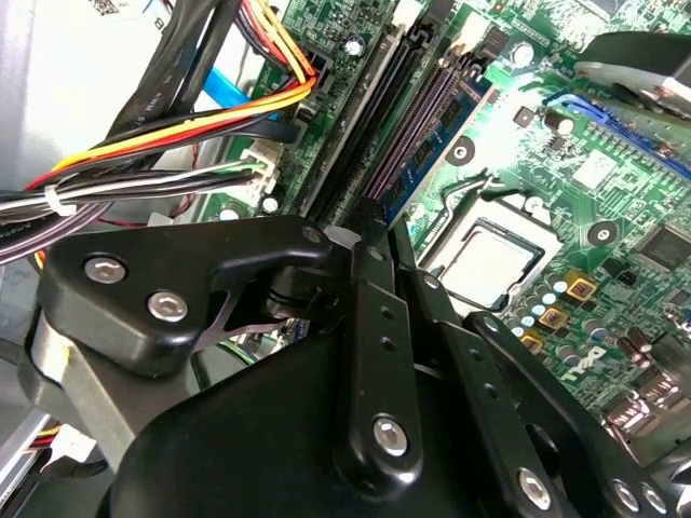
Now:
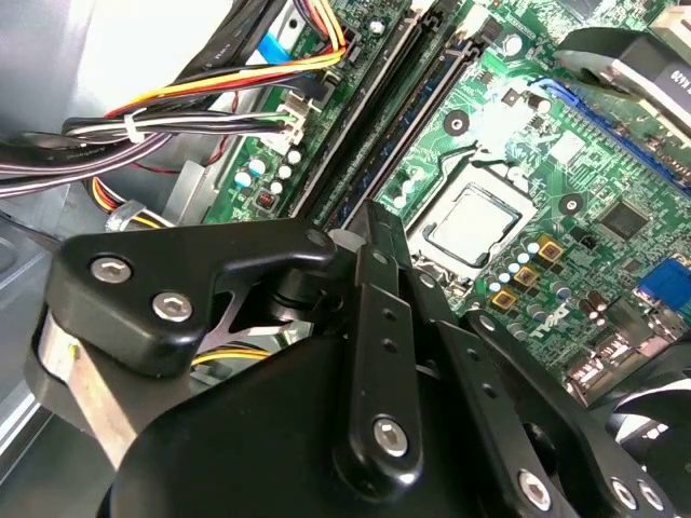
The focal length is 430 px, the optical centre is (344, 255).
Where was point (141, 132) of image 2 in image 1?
[70, 204]
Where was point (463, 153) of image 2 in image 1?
[470, 185]
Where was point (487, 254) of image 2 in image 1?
[506, 295]
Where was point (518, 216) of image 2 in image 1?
[540, 252]
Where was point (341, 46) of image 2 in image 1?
[310, 77]
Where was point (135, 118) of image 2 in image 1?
[59, 189]
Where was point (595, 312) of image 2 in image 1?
[638, 354]
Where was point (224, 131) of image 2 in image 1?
[175, 192]
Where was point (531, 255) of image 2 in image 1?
[558, 294]
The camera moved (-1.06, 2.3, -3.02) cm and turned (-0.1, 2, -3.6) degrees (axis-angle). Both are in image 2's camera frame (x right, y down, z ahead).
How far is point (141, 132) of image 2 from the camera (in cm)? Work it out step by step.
In image 1: (70, 204)
Lens distortion: small
Corrected for the turn = (70, 204) rotated by (0.1, -2, 3.6) degrees = (52, 184)
Disparity in x = 52 - 141 = -89 px
Pixels from centre = 52 - 344 = -292 px
Depth = (focal length * move right - pixels from centre * move ahead) / disparity = (430 * (-1.06) - (-292) * (-3.02)) / (-89) = (-455.8 - 881.84) / (-89) = -1337.64 / (-89) = 15.0 cm
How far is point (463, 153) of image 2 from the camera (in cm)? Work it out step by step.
In image 1: (470, 185)
Lens distortion: small
Corrected for the turn = (470, 185) rotated by (0.1, -2, 3.6) degrees = (458, 192)
Disparity in y = 192 - 153 = 39 px
Pixels from centre = 192 - 255 = -63 px
Depth = (focal length * move down - pixels from centre * move ahead) / disparity = (430 * 2.3 - (-63) * (-3.02)) / 39 = (989 - 190.26) / 39 = 798.74 / 39 = 20.5 cm
